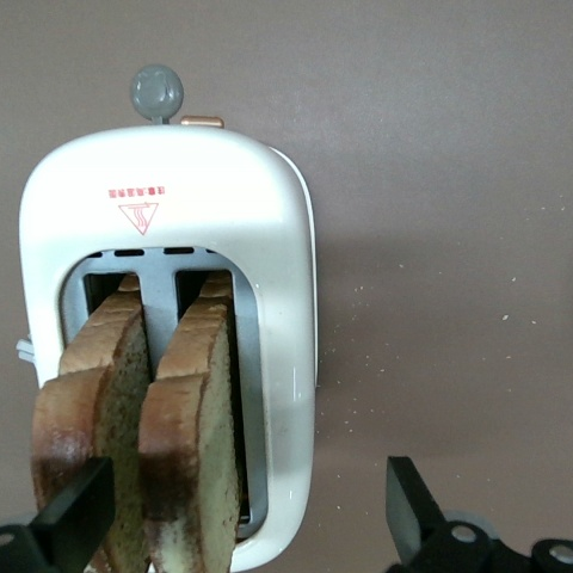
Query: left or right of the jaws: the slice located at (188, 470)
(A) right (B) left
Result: B
